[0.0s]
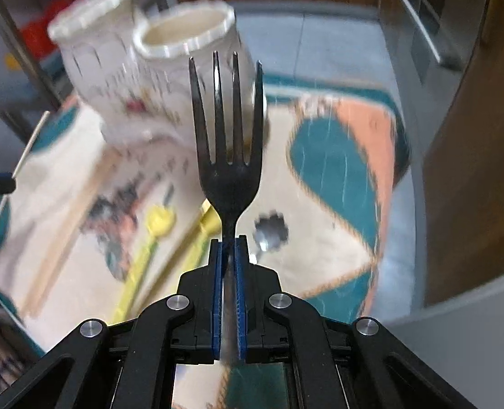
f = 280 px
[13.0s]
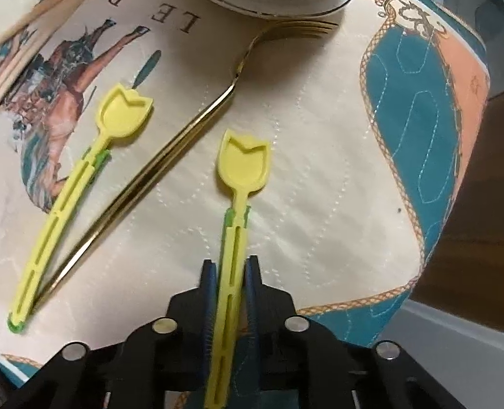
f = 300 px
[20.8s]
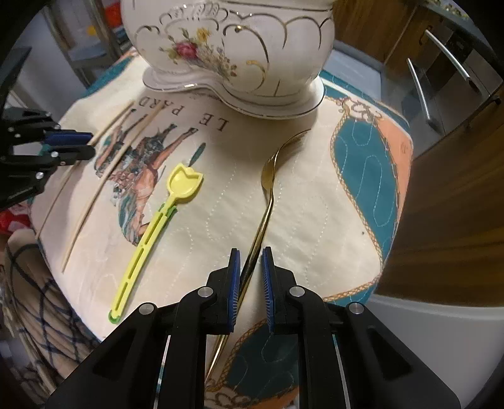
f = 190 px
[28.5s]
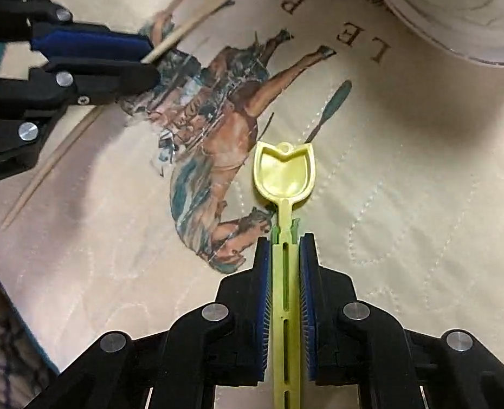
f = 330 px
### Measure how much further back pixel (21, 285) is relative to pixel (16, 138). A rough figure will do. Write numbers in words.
fifty-seven millimetres

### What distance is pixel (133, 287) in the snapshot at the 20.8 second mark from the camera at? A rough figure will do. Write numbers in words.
one hundred fifteen millimetres

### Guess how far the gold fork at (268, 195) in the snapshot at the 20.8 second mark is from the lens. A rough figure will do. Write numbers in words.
one hundred thirty-eight millimetres

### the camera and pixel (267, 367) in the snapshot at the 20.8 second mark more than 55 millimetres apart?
yes

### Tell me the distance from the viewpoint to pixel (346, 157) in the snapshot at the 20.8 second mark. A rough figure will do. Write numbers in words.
one hundred forty-nine millimetres

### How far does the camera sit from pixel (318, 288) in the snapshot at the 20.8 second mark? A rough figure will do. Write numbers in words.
one hundred twenty-one millimetres

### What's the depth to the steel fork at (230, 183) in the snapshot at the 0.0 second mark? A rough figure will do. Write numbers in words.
one hundred thirty-four millimetres

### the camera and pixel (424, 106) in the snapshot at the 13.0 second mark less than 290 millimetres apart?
yes

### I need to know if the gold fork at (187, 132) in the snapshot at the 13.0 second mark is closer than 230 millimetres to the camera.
yes

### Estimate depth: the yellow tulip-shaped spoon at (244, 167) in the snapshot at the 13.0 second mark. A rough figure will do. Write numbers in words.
one hundred twenty-nine millimetres

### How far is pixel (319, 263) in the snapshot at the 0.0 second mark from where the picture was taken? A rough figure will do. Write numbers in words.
one hundred ninety-nine millimetres

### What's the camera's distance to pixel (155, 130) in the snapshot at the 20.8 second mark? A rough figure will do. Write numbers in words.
one hundred fifty millimetres

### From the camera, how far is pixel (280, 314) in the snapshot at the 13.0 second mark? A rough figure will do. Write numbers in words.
ninety millimetres

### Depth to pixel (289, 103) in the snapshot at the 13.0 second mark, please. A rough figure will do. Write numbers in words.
one hundred thirty-five millimetres

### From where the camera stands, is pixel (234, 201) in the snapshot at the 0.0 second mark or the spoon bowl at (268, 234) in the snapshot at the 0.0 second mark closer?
pixel (234, 201) in the snapshot at the 0.0 second mark

